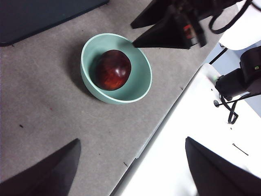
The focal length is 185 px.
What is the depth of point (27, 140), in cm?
24.1
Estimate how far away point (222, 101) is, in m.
0.463
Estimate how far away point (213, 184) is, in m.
0.087
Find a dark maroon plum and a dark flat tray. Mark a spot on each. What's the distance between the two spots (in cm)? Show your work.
Dark maroon plum: at (113, 69), depth ≈ 28.1 cm
Dark flat tray: at (40, 16), depth ≈ 30.8 cm
Gap in the image plane ≈ 15.4 cm
Depth gap = 30.8 - 28.1 = 2.7 cm
Total distance = √(gap in the image plane² + depth gap²) = √(15.4² + 2.7²) = 15.6 cm
